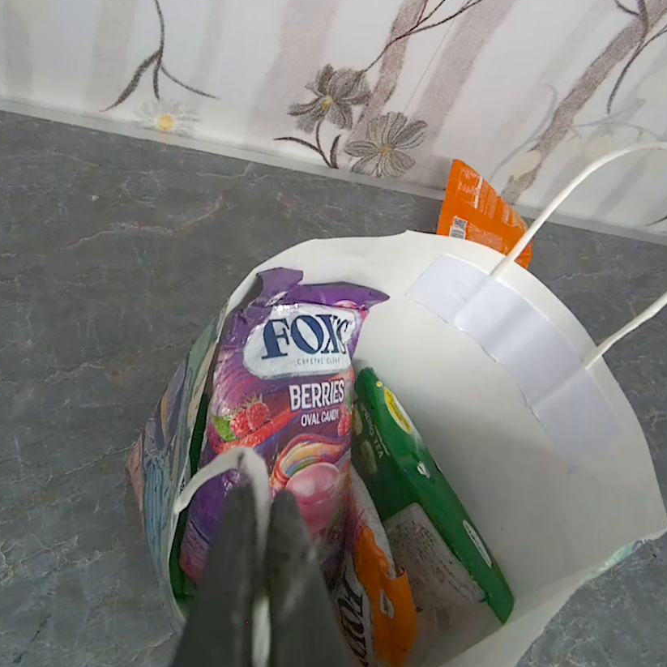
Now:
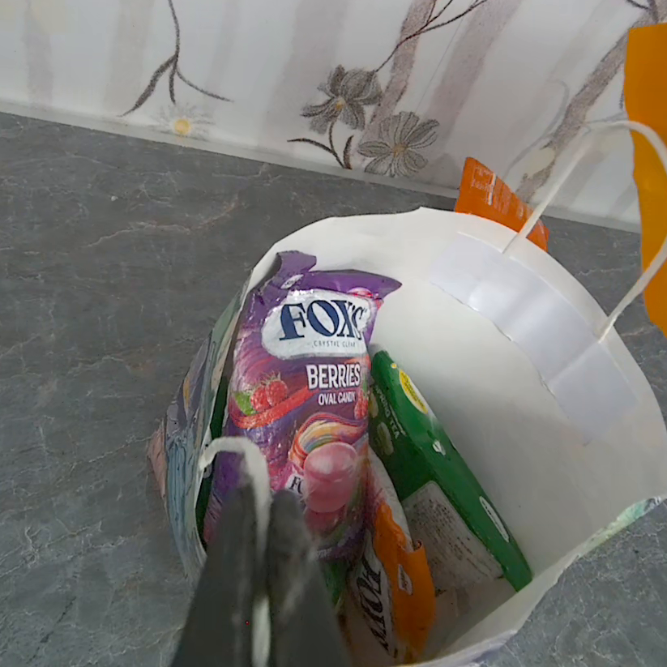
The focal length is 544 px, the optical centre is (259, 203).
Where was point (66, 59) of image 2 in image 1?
[46, 52]
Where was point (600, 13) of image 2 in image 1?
[590, 18]
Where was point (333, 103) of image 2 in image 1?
[321, 102]
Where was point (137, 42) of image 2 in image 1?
[120, 36]
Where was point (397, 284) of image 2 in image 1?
[384, 297]
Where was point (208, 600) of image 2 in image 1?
on the gripper
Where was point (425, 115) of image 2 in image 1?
[413, 116]
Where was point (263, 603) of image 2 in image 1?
on the gripper
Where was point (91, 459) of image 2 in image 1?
[68, 470]
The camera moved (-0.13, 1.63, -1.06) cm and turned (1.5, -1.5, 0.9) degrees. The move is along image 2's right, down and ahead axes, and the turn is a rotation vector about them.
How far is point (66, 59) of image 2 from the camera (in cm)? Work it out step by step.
In image 1: (46, 52)
Lens distortion: small, but non-square pixels can throw off triangulation
Estimated depth ≈ 60.9 cm
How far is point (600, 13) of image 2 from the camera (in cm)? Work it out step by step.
In image 1: (590, 18)
Lens distortion: small, but non-square pixels can throw off triangulation
Estimated depth ≈ 60.8 cm
